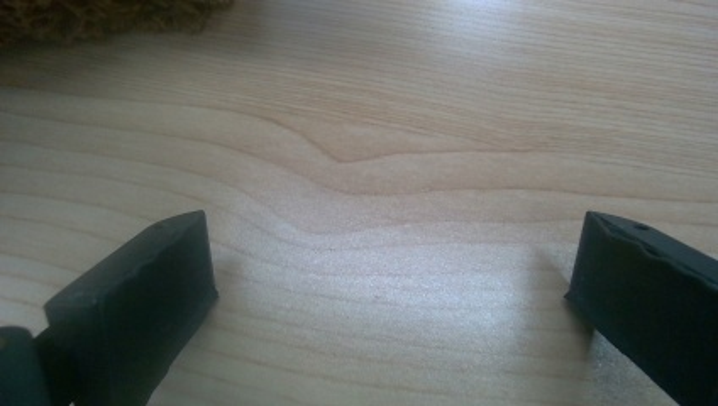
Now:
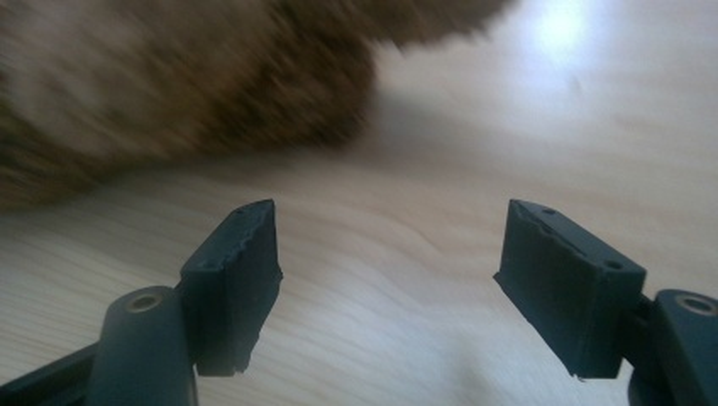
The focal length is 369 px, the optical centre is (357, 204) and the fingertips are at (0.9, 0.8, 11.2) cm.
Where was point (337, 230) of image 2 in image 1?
[188, 144]
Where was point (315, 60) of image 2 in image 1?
out of view
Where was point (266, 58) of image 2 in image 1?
out of view
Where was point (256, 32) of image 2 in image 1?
out of view
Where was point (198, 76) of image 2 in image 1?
out of view
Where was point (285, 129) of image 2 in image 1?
[108, 6]
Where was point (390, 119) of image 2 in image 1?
out of view
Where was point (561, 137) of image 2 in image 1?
[492, 2]
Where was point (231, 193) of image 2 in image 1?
[32, 106]
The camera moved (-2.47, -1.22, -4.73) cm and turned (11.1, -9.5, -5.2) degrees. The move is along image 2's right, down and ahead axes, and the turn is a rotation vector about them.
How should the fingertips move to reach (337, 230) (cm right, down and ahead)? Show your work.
Same point in image 1: (188, 144)
Lens distortion: small
Without the rotation = (188, 144) rotated by (-11.1, 9.5, 5.2) degrees = (262, 206)
Shift in x = 262 − 337 = -75 px
Pixels from centre = 262 − 357 = -95 px
Depth = (focal length × move right − pixels from centre × move ahead) ÷ shift = (369 × (-2.47) − (-95) × (-4.73)) ÷ (-75) = (-911.43 − 449.35) ÷ (-75) = -1360.78 ÷ (-75) = 18.1 cm
Right of the camera = (x − centre x) × depth ÷ focal length = (337 − 357) × 18.1 ÷ 369 = -1.0 cm
Down from the camera = (y − centre y) × depth ÷ focal length = (230 − 204) × 18.1 ÷ 369 = 1.3 cm
From the fingertips = (right, down, depth) − fingertips = (-1.0, 1.3, 18.1) − (0.9, 0.8, 11.2) = (-1.9, 0.5, 6.9) cm
Between the fingers? no
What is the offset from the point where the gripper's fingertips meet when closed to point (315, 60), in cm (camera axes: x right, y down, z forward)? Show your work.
Same point in image 1: out of view, so can't triangulate
Depth ≈ 18.2 cm
Right of the camera = (x − centre x) × depth ÷ focal length = (315 − 357) × 18.2 ÷ 369 = -2.1 cm
Down from the camera = (y − centre y) × depth ÷ focal length = (60 − 204) × 18.2 ÷ 369 = -7.1 cm
From the fingertips = (right, down, depth) − fingertips = (-2.1, -7.1, 18.2) − (0.9, 0.8, 11.2) = (-3.0, -7.9, 7.0) cm
Between the fingers? no
